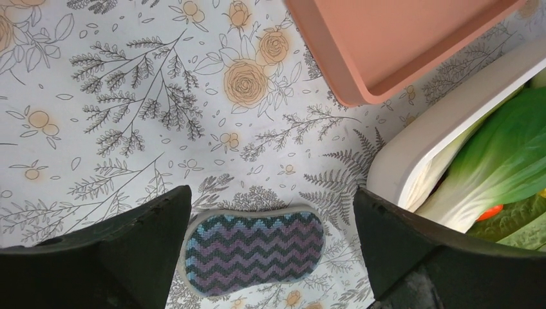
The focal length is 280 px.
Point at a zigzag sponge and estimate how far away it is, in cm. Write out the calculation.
Position in the image: (254, 248)
Opposite edges: (248, 211), (253, 286)
Size in the image = √((253 − 248)² + (286 − 211)²) = 75 px
Real size ≈ 7.8 cm
Distance from the camera = focal length × real size / size in the image = 280 × 7.8 / 75 = 29.1 cm
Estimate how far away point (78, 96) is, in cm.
20.5
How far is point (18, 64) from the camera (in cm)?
18.9
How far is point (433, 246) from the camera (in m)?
0.073
